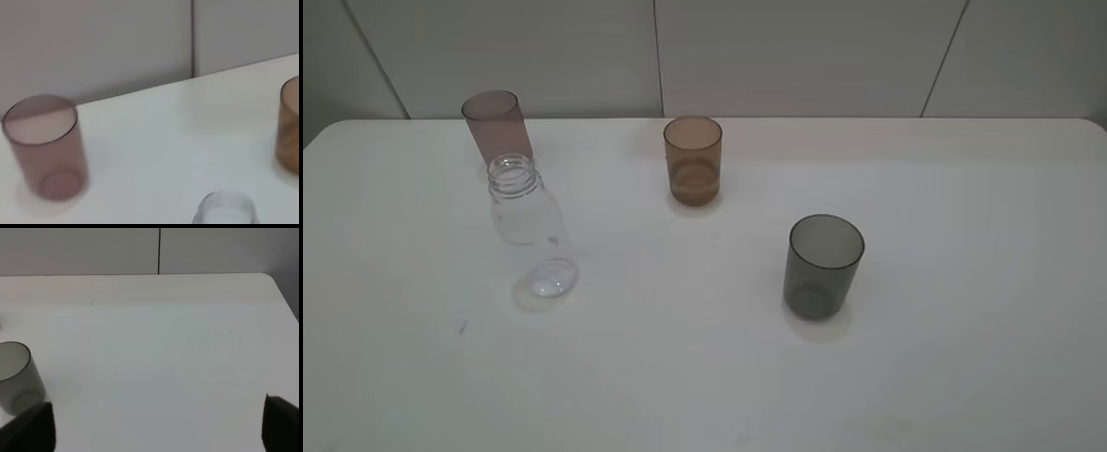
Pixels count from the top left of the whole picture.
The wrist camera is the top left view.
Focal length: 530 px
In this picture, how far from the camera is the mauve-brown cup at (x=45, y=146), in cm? The depth is 46.9 cm.
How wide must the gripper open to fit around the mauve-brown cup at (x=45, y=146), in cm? Just about 6.1 cm.
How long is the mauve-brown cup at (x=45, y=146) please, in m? Approximately 0.103 m.
